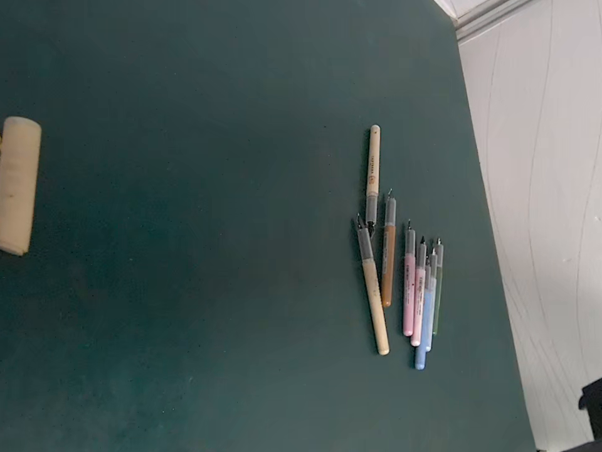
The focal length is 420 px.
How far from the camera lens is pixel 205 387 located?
259 mm

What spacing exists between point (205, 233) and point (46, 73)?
0.108m

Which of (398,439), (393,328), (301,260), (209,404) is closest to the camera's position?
(209,404)

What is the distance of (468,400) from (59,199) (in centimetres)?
44.8

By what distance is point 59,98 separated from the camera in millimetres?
250

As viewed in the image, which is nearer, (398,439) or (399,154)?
(398,439)

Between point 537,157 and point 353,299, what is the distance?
1.631 ft

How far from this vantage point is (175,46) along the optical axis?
12.13 inches

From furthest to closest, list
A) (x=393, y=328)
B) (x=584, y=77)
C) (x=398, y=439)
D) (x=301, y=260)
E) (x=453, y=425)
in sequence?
(x=584, y=77) > (x=453, y=425) > (x=393, y=328) > (x=398, y=439) > (x=301, y=260)

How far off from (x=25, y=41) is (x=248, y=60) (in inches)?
5.83

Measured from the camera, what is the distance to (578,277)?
0.604 meters

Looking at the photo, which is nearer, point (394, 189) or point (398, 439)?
point (398, 439)

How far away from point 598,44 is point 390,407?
0.635 metres

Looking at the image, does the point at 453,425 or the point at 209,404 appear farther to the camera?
the point at 453,425

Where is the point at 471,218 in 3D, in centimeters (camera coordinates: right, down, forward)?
(26.0, -1.0, 60.4)

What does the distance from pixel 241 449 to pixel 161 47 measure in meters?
0.242

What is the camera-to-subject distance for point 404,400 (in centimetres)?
38.6

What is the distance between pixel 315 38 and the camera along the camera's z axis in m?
0.426

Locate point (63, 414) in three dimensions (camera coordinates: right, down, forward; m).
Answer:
(-0.105, 0.081, 0.211)

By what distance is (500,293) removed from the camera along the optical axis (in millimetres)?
618

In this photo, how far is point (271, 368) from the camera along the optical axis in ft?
0.960

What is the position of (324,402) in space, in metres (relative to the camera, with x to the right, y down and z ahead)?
(0.020, 0.127, 0.318)

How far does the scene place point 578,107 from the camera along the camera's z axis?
632 mm
